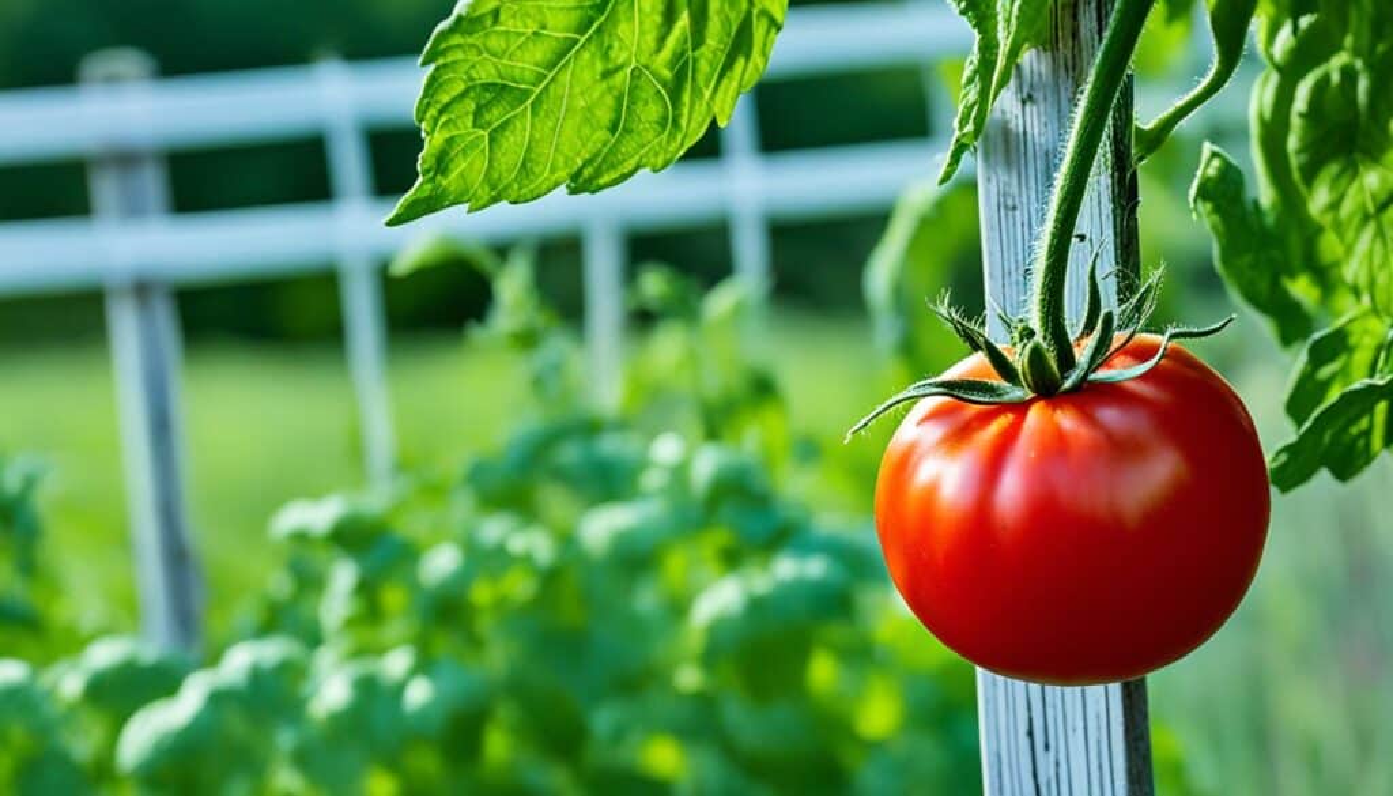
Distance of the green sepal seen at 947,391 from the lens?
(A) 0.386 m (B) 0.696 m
(B)
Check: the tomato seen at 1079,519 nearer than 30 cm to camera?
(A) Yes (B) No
(B)
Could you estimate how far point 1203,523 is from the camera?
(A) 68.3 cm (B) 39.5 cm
(A)
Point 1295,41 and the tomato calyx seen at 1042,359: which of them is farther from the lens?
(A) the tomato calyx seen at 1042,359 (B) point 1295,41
(B)
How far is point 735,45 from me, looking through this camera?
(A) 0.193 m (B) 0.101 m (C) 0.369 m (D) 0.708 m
(D)
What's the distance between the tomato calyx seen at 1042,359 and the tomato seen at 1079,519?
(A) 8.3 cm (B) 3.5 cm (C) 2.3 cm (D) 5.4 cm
(B)
